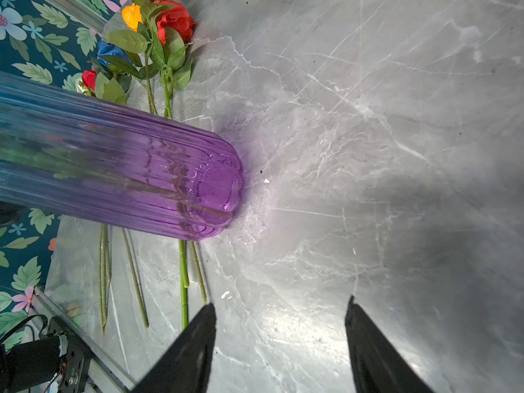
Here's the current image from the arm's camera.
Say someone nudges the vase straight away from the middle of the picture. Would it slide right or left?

left

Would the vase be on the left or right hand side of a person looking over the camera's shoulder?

left

